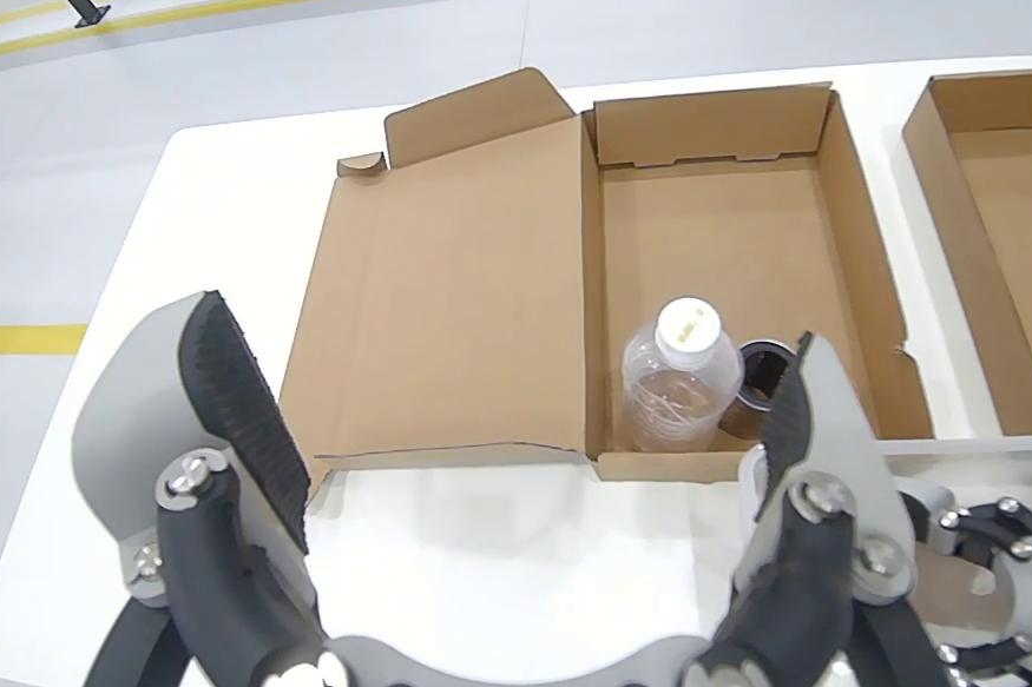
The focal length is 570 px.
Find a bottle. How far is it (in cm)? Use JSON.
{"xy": [684, 369], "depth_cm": 28.4}
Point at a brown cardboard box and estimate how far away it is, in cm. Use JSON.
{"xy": [490, 265], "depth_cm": 47.0}
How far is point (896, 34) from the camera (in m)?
1.666
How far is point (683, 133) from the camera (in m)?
0.516
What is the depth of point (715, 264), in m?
0.489
